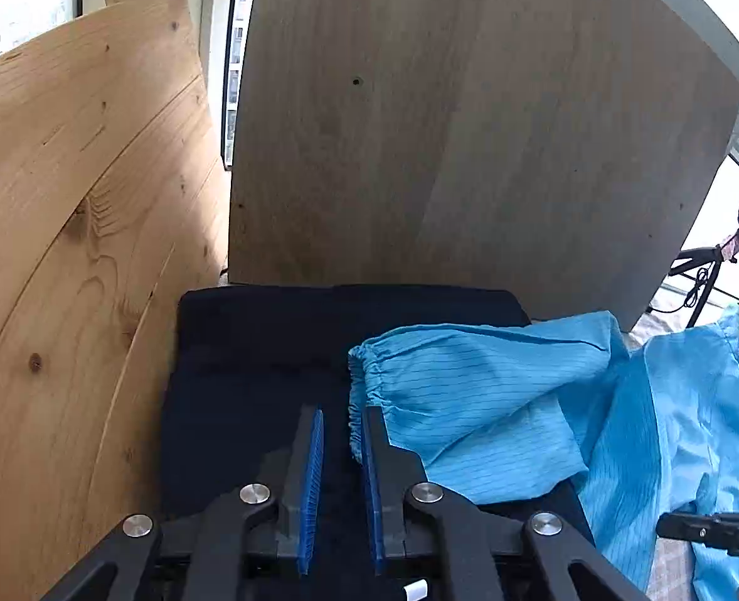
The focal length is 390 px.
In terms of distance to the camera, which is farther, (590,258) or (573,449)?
(590,258)

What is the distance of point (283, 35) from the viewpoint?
8.61 inches

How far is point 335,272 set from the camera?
360 mm

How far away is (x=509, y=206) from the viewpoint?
33.2 cm

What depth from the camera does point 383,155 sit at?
11.58 inches

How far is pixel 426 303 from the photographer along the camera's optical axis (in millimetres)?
306

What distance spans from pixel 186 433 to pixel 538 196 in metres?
0.343

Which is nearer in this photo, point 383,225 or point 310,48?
point 310,48

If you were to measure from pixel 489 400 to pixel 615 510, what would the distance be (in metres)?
0.220

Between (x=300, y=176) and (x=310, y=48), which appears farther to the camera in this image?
(x=300, y=176)

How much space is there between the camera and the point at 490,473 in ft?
0.758

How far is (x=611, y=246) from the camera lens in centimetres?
36.9

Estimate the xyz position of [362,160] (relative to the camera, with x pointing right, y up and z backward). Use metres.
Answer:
(-0.004, 0.111, -0.295)

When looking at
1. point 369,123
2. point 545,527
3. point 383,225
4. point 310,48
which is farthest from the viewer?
point 383,225

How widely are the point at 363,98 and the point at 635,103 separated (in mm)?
257

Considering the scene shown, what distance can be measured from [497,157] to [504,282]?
134 mm

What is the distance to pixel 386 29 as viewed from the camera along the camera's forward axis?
0.737 ft

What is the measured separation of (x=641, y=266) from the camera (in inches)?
15.43

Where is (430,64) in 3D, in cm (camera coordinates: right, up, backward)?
(4.7, 17.4, -24.6)

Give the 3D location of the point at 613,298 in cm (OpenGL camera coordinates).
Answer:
(30.9, 0.5, -42.0)

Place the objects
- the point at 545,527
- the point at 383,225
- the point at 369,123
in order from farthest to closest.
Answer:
the point at 383,225 → the point at 369,123 → the point at 545,527

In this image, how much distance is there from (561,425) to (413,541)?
251 millimetres

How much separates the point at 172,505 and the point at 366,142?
28.4cm
